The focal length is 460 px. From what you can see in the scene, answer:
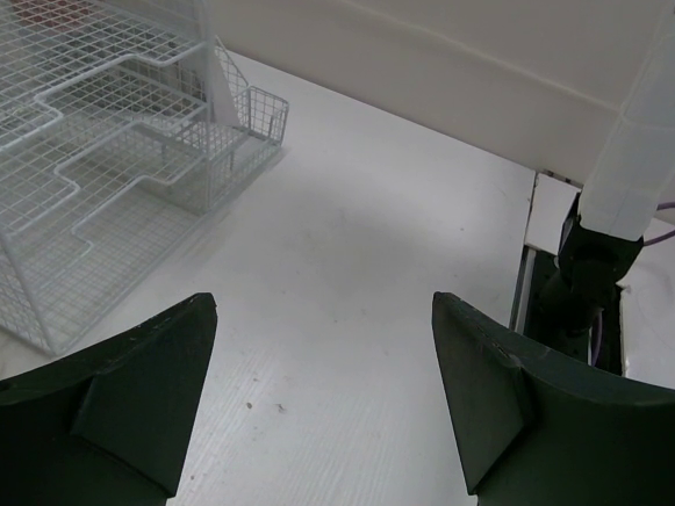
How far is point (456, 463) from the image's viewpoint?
15.39 inches

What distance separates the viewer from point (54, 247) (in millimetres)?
463

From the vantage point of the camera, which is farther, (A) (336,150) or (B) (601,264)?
(A) (336,150)

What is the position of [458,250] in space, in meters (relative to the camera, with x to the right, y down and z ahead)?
(0.153, -0.004, 0.578)

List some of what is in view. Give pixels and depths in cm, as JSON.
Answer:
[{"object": "desk", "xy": [346, 235], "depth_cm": 55.7}, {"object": "rack", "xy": [91, 165], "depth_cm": 55.4}]

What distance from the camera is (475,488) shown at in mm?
104

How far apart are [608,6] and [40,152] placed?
2.415 feet

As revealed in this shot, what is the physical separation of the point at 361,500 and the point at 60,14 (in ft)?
1.797

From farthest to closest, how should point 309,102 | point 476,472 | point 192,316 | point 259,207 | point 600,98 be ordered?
point 309,102, point 600,98, point 259,207, point 192,316, point 476,472

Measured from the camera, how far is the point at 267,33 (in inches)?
30.87

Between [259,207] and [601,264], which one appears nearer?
[601,264]

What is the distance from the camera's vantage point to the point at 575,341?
499 millimetres

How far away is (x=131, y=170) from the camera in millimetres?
560

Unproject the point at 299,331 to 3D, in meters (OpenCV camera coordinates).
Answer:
(-0.038, 0.078, 0.452)

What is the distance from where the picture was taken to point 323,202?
59.0 centimetres

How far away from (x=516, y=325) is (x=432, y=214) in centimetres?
18.7

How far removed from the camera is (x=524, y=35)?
633 millimetres

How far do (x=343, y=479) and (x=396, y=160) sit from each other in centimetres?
46.3
